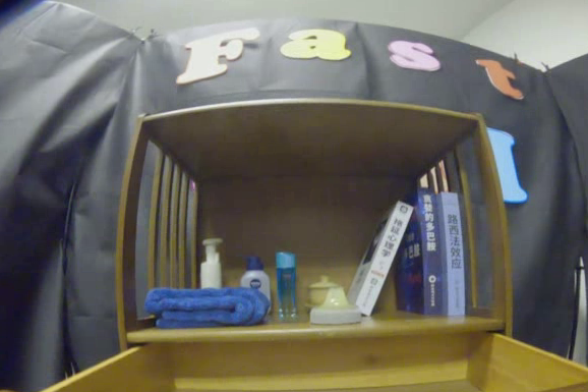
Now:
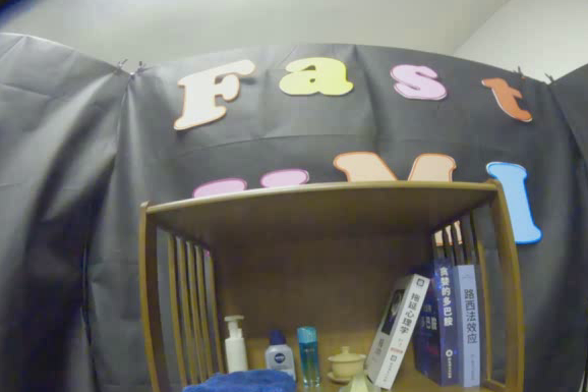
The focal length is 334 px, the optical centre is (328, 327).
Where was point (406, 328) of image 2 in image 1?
[388, 251]
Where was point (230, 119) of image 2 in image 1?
[230, 75]
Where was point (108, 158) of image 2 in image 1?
[109, 106]
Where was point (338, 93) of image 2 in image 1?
[335, 58]
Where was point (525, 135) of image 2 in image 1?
[515, 110]
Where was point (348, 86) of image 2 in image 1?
[346, 53]
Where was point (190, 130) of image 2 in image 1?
[191, 84]
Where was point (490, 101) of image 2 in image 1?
[483, 78]
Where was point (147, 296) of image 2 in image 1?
[129, 188]
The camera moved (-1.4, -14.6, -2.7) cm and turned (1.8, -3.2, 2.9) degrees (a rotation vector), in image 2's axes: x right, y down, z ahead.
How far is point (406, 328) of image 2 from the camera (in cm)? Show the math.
Same point in image 1: (388, 251)
Lens distortion: too large to triangulate
Depth by eye ≈ 62.5 cm
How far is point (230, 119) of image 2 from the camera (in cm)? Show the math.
Same point in image 1: (230, 75)
Lens distortion: too large to triangulate
Depth by eye ≈ 75.7 cm
